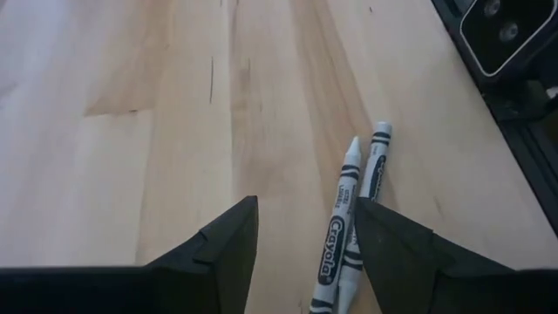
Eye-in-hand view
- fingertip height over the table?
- 2.2 cm
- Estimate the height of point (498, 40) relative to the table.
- 2.6 cm
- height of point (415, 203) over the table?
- 0.0 cm
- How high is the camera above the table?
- 12.9 cm
